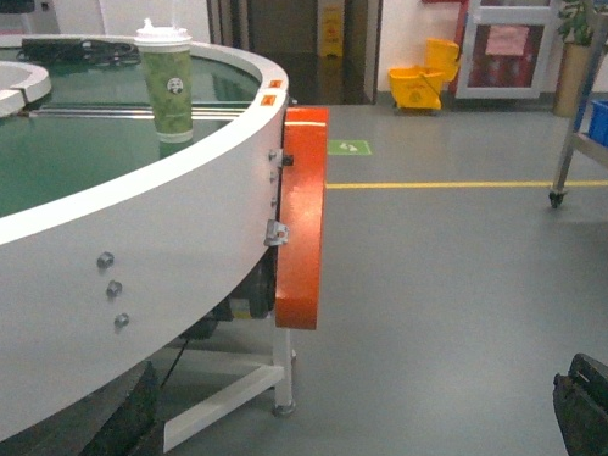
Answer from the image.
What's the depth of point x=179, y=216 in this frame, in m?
0.662

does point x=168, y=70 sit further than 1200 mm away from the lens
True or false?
false

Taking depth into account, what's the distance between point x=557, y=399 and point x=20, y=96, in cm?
120.2

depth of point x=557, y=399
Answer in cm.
13.6

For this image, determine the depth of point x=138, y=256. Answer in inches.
24.2

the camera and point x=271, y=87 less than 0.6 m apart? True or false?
false

